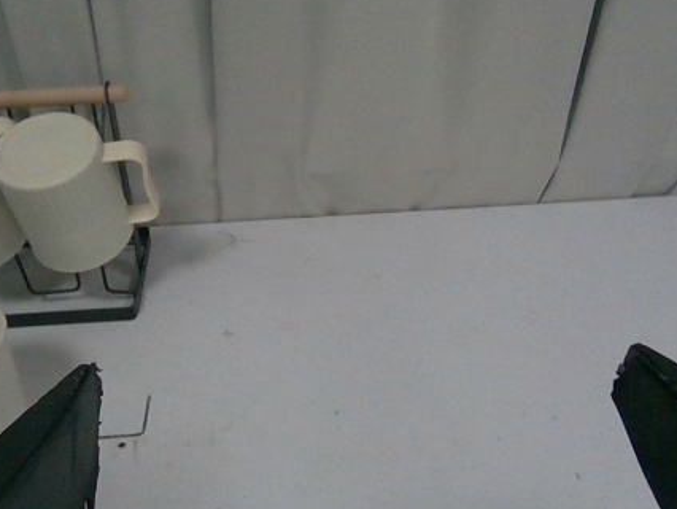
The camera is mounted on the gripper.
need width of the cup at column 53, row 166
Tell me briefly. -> Best guess: 0.099 m.
